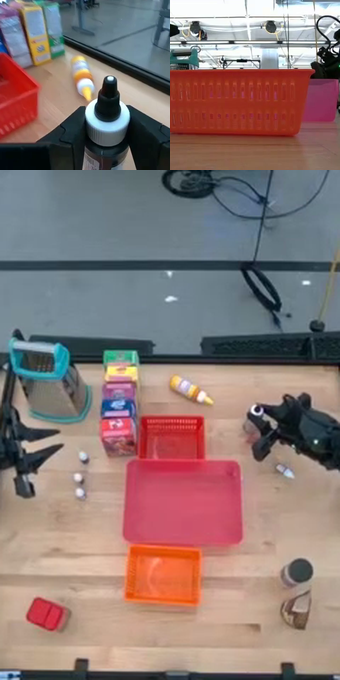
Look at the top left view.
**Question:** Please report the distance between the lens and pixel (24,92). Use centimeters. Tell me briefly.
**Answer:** Looking through the camera, pixel (24,92) is about 25.9 cm away.

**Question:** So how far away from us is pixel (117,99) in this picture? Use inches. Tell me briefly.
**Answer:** In camera coordinates, pixel (117,99) has a depth of 3.1 in.

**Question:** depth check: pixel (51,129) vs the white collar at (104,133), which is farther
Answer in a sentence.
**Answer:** Checking pixel (51,129) against the white collar at (104,133), the farther from the camera turns out to be pixel (51,129).

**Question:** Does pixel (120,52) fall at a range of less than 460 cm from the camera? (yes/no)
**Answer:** Yes.

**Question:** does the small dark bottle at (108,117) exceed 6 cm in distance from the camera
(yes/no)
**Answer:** Yes.

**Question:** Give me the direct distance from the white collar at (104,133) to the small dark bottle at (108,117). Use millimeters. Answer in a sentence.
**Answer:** The real-world distance between the white collar at (104,133) and the small dark bottle at (108,117) is approximately 8 mm.

